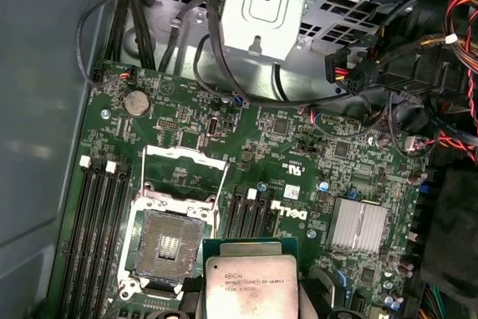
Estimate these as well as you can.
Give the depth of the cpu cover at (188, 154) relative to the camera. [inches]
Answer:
11.1 in.
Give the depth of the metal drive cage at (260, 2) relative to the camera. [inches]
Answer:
7.9 in.
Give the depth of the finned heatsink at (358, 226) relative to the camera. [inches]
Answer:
11.4 in.
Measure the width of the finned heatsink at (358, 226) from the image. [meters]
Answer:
0.047 m.
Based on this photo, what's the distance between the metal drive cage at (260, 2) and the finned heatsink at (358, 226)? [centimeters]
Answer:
20.1 cm.
